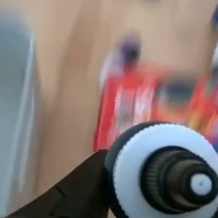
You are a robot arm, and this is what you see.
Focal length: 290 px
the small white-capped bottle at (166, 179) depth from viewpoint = 0.065 metres
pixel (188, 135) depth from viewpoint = 0.076 metres
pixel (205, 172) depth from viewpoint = 0.062 metres
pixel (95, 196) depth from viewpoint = 0.076 metres
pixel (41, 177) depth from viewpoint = 0.220 metres
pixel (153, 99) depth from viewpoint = 0.204 metres
